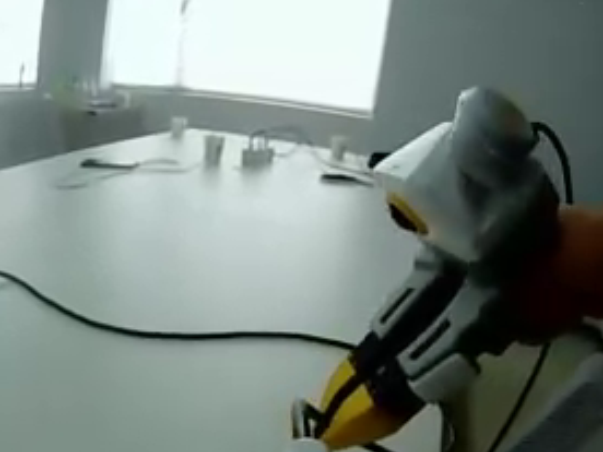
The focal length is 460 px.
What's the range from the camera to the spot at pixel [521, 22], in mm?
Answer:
1996 mm
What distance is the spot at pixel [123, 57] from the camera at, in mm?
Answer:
2894 mm
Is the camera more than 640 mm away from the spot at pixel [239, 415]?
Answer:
no
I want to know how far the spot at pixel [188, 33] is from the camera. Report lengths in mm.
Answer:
2703 mm
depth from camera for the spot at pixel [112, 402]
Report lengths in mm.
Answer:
374 mm
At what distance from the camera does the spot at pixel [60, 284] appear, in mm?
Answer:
568 mm
